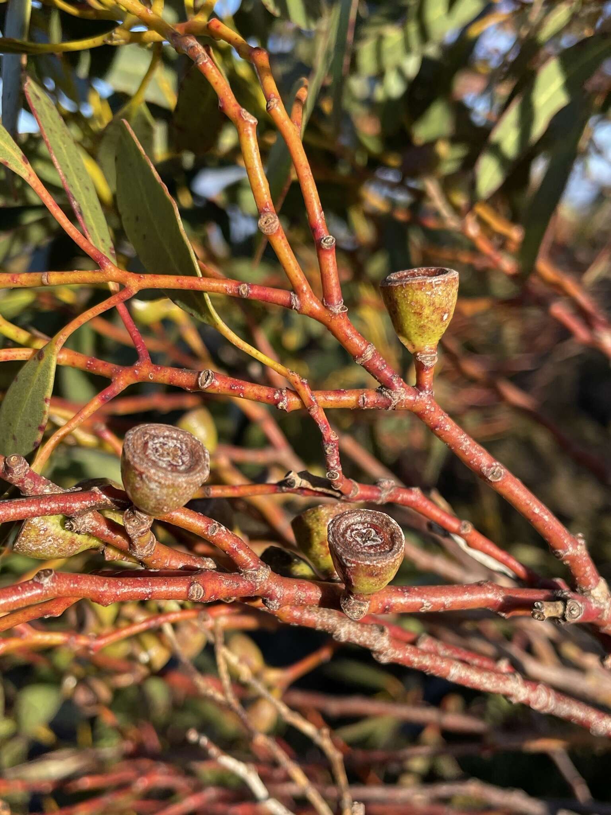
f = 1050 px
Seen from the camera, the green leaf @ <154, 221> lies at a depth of 6.2 inches.
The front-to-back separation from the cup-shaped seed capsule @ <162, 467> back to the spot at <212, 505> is 1.7 inches.
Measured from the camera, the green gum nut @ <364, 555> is 5.4 inches away.
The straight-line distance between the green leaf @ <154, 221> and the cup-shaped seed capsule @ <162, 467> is 1.7 inches.
